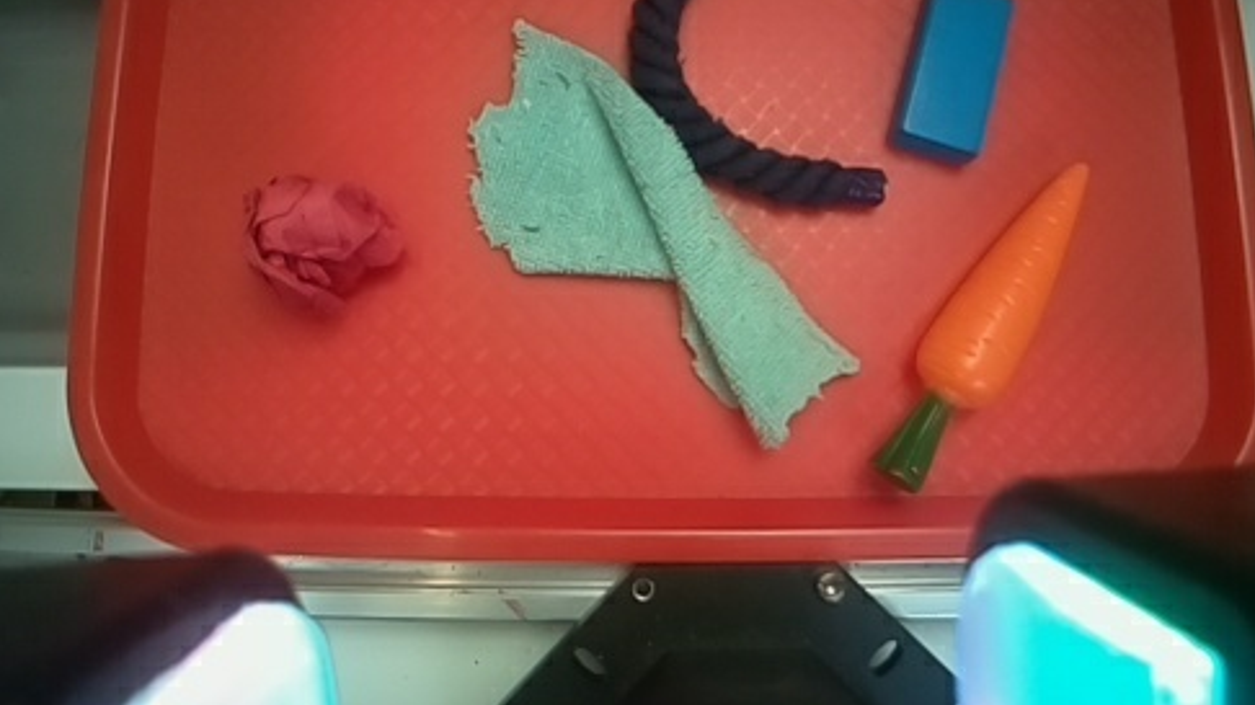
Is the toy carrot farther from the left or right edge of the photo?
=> left
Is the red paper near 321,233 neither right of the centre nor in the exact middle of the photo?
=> yes
